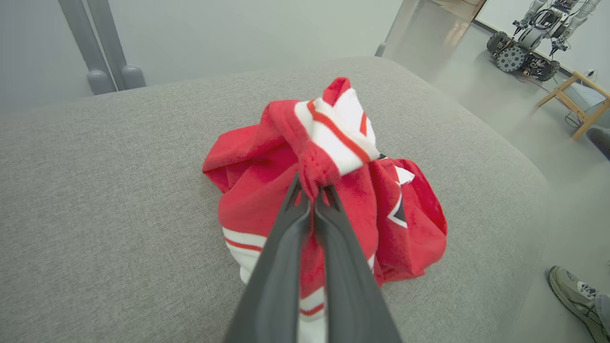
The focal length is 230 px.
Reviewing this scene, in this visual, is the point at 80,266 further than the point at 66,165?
No

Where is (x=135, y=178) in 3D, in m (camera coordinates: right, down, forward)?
(-0.156, 0.013, 0.211)

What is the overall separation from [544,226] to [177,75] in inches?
31.83

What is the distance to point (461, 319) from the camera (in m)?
0.21

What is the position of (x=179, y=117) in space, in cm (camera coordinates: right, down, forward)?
(-15.0, -5.6, 27.8)

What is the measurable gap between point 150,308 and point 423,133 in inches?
16.67

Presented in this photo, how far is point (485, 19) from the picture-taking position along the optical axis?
116.69 inches

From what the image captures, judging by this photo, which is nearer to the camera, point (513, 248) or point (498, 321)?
point (498, 321)

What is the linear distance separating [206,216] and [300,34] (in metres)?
0.70

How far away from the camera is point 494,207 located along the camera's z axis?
0.33 metres

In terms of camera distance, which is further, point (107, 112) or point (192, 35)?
point (192, 35)

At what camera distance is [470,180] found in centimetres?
35.0

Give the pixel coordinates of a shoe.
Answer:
[572, 296]

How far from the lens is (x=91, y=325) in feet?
0.46

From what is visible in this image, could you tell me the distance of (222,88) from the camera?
1.122 feet

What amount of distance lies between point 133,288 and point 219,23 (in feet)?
2.00

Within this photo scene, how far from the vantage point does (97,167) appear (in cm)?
20.8

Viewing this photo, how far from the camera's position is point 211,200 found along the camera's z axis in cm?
21.4
